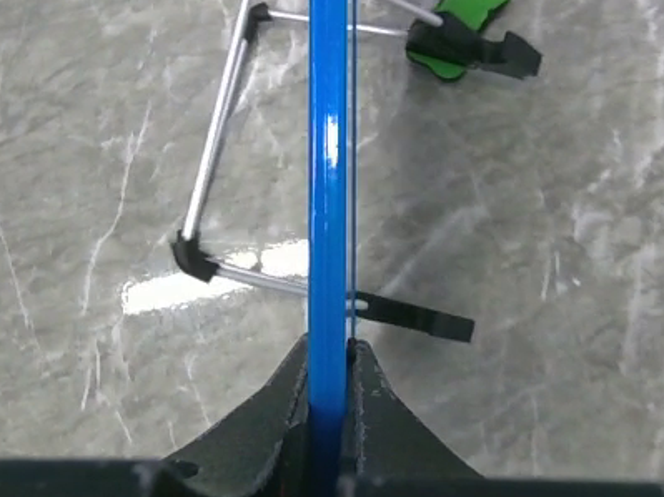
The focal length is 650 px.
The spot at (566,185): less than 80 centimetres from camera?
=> yes
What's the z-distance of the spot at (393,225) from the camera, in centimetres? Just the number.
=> 38.4
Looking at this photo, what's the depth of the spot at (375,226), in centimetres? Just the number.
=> 38.4
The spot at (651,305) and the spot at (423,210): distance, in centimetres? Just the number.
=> 14.5
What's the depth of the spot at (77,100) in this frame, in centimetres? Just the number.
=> 40.1
